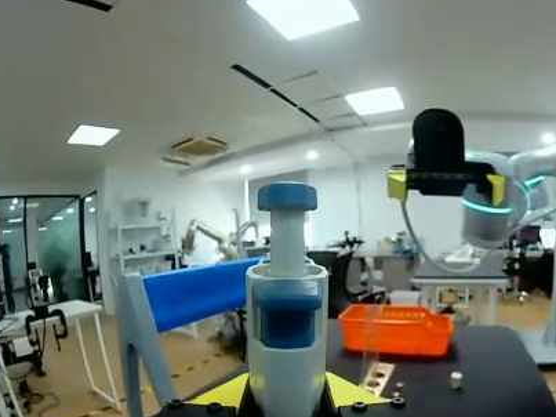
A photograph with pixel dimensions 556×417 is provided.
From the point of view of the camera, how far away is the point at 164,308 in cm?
30.1

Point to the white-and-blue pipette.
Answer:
(287, 337)

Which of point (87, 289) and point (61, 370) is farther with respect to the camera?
point (87, 289)

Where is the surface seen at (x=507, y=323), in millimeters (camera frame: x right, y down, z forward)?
(2668, 1176, 2432)

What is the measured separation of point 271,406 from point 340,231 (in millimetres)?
5799

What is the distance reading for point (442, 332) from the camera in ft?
1.819

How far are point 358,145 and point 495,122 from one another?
7.565 feet

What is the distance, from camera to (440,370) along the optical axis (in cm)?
48.5

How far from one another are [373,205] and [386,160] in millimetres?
905

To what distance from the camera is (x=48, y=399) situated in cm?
135.5

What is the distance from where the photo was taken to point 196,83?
2.668 meters

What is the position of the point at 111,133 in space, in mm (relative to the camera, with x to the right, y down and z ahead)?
(-2119, -1067, 3274)

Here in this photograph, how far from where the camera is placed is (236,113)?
3.497 m

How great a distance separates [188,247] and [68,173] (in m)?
3.423

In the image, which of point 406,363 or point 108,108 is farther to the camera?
point 108,108

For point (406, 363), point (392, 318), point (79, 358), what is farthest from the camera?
point (79, 358)

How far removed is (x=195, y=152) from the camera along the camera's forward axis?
15.183 feet

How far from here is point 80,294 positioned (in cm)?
482.6
